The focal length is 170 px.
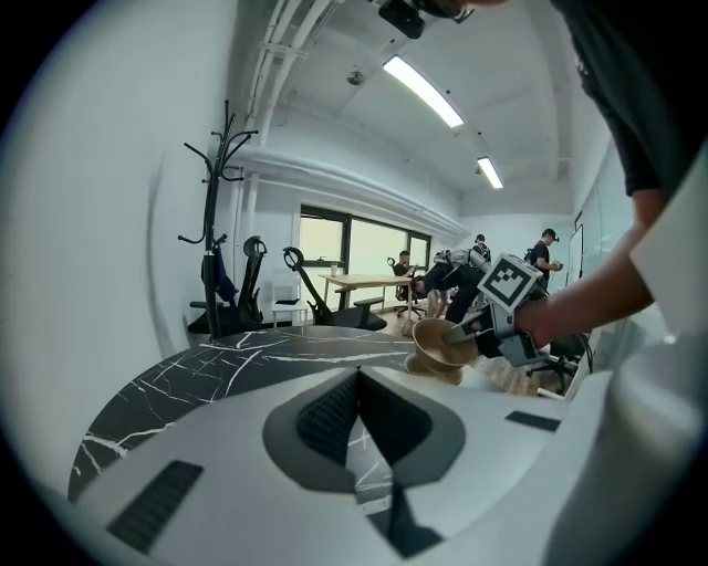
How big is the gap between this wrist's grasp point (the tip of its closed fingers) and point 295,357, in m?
0.351

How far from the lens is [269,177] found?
1.800m

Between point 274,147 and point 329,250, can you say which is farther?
point 329,250

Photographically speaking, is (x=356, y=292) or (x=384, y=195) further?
(x=356, y=292)

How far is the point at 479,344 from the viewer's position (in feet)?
0.806

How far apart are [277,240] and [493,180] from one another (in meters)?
3.996

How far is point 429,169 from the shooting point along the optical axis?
3213mm

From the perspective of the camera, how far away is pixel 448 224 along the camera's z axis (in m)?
3.538

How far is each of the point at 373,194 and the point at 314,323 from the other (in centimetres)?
195.9

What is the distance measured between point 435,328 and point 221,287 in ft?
3.003

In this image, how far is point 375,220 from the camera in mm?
3127

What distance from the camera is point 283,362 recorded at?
368mm

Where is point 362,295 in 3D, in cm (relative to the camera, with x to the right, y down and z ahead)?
(17.6, 25.2, 307.5)

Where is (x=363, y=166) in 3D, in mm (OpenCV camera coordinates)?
(170, -1859, 2358)

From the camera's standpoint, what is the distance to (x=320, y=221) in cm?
259.6

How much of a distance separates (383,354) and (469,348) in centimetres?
23.7

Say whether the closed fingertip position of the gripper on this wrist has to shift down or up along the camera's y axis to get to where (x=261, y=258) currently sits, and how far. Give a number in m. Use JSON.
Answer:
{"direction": "up", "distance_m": 0.274}

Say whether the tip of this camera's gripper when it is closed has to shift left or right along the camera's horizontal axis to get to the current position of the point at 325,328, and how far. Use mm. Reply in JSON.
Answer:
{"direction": "left", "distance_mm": 106}

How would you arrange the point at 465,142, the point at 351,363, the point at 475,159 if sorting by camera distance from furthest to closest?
the point at 475,159, the point at 465,142, the point at 351,363

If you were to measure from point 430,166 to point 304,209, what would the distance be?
295.0cm

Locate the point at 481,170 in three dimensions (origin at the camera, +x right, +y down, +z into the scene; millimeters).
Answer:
(2822, -2446, 2707)

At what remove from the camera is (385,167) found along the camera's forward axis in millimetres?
2595

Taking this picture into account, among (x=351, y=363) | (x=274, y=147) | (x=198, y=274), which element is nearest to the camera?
(x=351, y=363)

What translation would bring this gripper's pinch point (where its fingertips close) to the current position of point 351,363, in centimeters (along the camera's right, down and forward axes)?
(-1.2, 14.8, 28.0)

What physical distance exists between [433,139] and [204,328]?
13.322 ft

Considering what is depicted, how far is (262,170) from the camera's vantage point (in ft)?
5.122

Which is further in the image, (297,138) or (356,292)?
(356,292)
